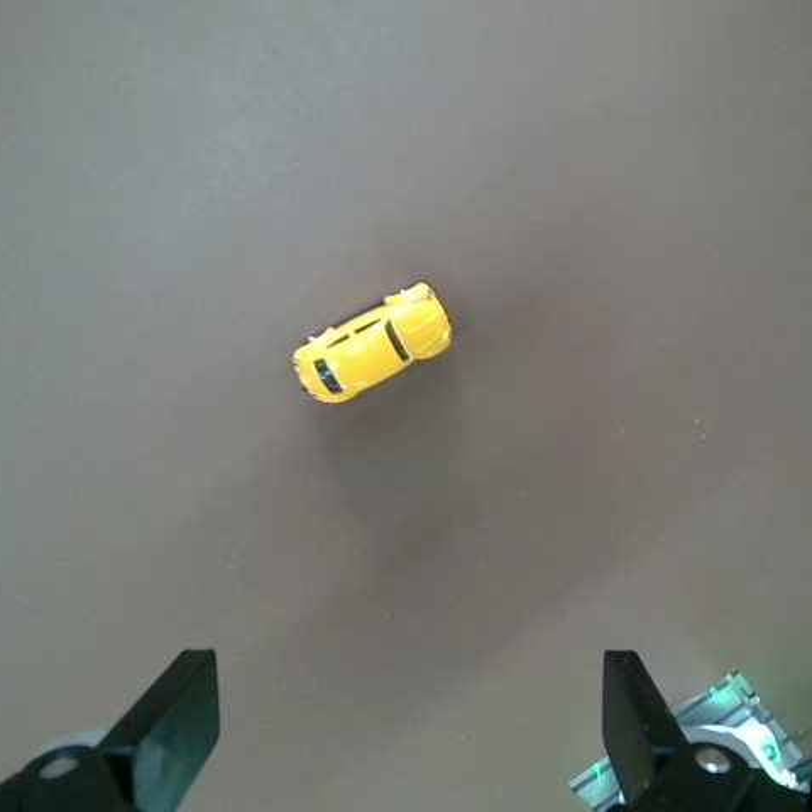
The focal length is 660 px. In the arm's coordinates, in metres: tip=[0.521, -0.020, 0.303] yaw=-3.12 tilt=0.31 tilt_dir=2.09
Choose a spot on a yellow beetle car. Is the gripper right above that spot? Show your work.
Yellow beetle car: at (401, 330)
Where the gripper would land: (371, 363)
Error right in the image ≈ 0.020 m
Error up in the image ≈ 0.019 m
Image right, in the arm's axes = (cos(yaw), sin(yaw)) = (cos(-3.12), sin(-3.12)) = (-1.000, -0.022)
Image up, in the arm's axes = (-sin(yaw), cos(yaw)) = (0.022, -1.000)
Move = error right · image right + error up · image up = 0.020 · (-1.000, -0.022) + 0.019 · (0.022, -1.000) = (-0.020, -0.019) m
Target = tip + move = (0.521, -0.020) + (-0.020, -0.019) = (0.501, -0.039) m
Length of the move = √((-0.020)² + (-0.019)²) = 0.028 m
Lined up (within 0.02 m)? 0.028 ≥ 0.02, so no
